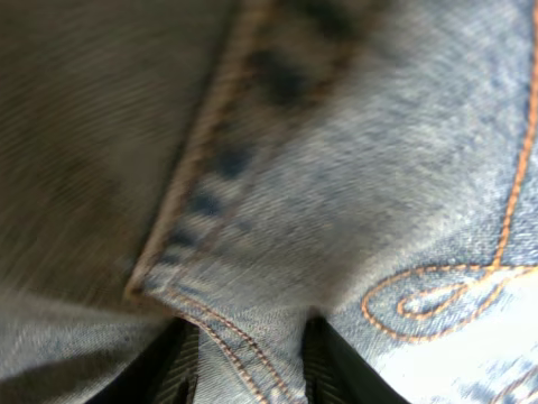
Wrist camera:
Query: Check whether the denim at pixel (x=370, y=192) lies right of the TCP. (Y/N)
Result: Y.
